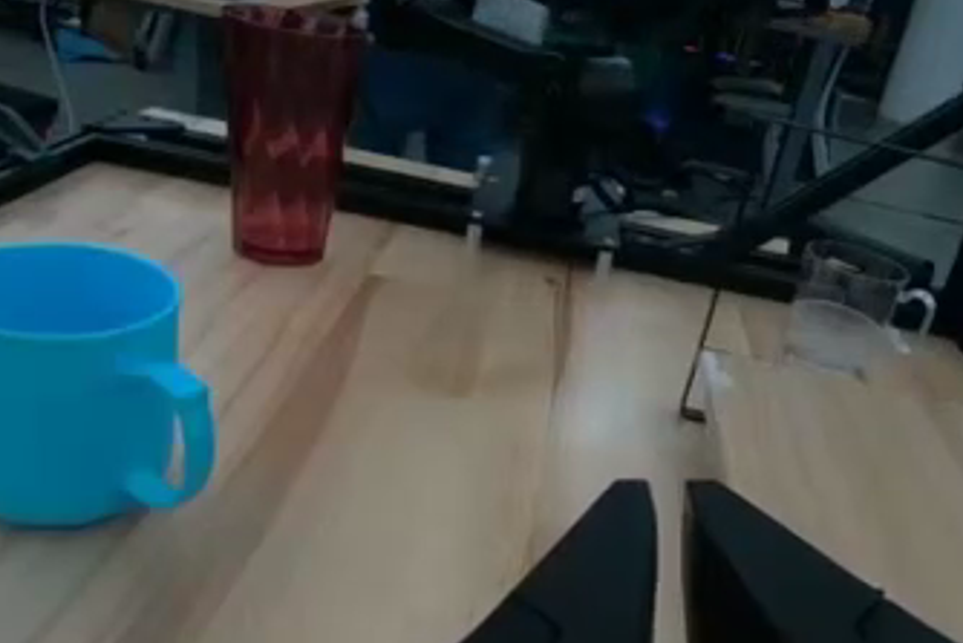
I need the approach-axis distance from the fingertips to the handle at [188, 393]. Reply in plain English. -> The approach depth from the fingertips to the handle at [188, 393] is about 22.5 centimetres.
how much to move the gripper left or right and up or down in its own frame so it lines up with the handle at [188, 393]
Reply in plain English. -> The alignment correction needed for the handle at [188, 393] in the end effector's frame is 16.2 centimetres to the left and 7.0 centimetres down.
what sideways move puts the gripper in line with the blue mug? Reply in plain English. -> Seen from the wrist camera, the blue mug is offset from the fingertips by 20.2 centimetres to the left.
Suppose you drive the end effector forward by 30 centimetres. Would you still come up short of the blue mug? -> no
